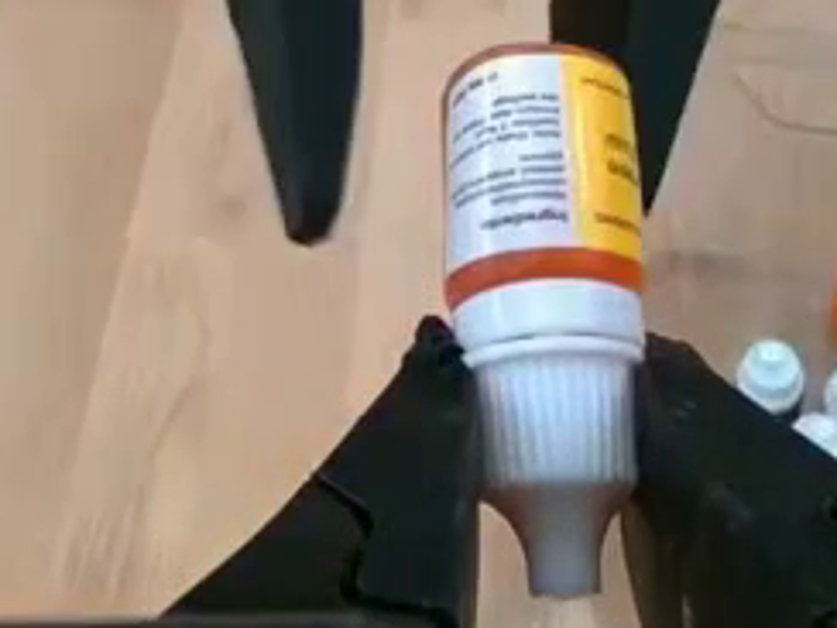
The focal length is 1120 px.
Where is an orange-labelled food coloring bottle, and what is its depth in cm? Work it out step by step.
Pixel: (543, 204)
Edge pixels: (543, 46), (543, 595)
Size in pixels = 595 - 46 = 549 px
True size ≈ 4.9 cm
Distance = focal length · true size / size in pixels = 1120 · 4.9 / 549 = 10.0 cm
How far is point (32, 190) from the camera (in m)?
0.44
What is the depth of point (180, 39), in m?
0.46
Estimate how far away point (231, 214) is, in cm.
41.1
